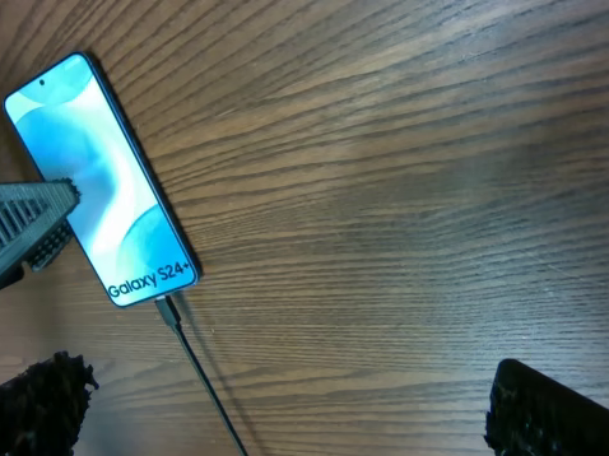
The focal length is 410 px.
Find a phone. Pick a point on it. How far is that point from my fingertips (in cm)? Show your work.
Where the fingertips would meet: pixel (292, 379), depth ~ 9.5 cm
Phone: pixel (69, 120), depth ~ 26.4 cm
Forward = object depth - fingertip depth = 26.4 - 9.5 = 16.9 cm
Right of the fingertips ~ -14.3 cm
Down from the fingertips ~ -10.4 cm
Distance = sqrt(forward**2 + right**2 + down**2) = sqrt(16.9**2 + (-14.3)**2 + (-10.4)**2) = 24.5 cm
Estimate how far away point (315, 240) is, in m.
0.22
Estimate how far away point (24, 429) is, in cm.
7.4
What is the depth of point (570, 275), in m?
0.17
